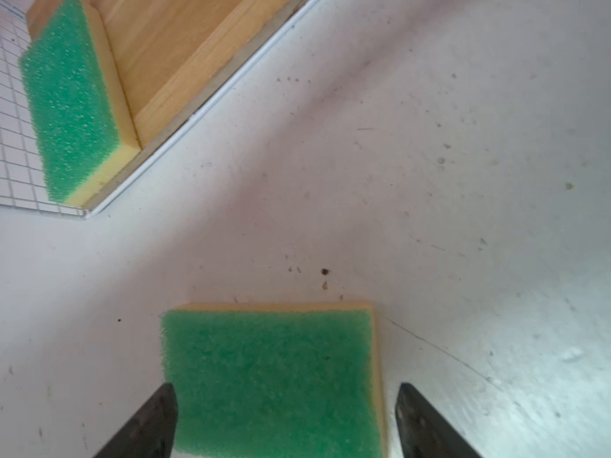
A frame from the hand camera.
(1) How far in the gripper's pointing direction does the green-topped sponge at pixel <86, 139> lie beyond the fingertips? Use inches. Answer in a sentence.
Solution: The forward distance from the fingertips along the approach axis to the green-topped sponge at pixel <86, 139> is 4.7in.
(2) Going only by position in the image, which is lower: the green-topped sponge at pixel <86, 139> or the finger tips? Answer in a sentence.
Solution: In the image, the finger tips appear lower than the green-topped sponge at pixel <86, 139>.
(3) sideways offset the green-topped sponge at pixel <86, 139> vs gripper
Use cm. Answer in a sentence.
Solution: The lateral move that lines the hand up with the green-topped sponge at pixel <86, 139> is 11.9cm left.
